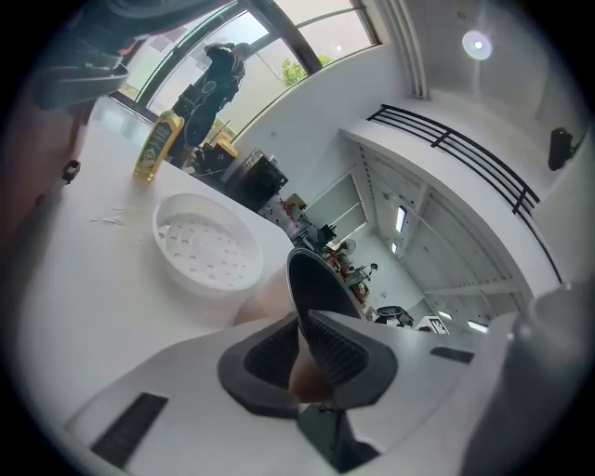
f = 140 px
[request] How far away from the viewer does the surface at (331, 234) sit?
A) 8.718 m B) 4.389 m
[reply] B) 4.389 m
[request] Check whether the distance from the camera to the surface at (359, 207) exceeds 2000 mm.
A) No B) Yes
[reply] B) Yes
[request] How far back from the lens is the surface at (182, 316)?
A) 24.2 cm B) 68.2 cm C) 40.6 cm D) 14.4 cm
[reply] D) 14.4 cm
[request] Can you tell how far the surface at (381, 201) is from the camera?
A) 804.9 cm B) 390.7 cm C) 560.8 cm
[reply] B) 390.7 cm
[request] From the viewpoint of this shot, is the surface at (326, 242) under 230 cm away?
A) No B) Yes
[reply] A) No
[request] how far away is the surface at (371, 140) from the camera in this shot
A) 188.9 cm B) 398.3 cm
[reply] A) 188.9 cm
